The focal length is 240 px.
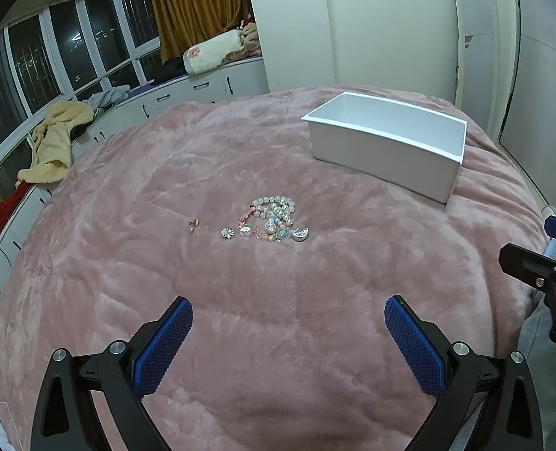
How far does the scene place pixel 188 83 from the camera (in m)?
1.46

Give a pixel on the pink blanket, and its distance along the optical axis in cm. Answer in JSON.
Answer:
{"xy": [245, 313], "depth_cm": 28.8}

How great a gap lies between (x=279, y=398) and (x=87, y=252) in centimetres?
44.1

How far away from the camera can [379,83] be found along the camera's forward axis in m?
1.17

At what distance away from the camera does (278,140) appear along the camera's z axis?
0.54m

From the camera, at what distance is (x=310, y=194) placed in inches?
15.92

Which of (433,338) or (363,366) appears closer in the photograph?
(433,338)

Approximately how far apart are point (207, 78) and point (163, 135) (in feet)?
3.75

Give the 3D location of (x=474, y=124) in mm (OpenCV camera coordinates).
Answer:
(527, -280, 434)

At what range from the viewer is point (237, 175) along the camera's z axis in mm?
467

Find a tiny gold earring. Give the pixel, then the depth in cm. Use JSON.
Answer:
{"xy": [193, 225], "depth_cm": 39.8}

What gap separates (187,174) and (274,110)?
34.0 centimetres

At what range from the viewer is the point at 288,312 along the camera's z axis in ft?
0.92

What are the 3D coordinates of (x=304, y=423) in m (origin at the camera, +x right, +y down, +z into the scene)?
(0.027, 0.219, 0.193)

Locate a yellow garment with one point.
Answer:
(54, 142)

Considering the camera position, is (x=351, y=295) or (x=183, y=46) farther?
(x=183, y=46)

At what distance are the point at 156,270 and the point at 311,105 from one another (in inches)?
23.06

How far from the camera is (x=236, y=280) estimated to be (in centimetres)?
31.8

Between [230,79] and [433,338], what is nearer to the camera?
[433,338]

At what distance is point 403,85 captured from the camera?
1140 mm

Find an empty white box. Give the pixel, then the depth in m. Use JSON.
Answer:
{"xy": [386, 147], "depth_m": 0.336}
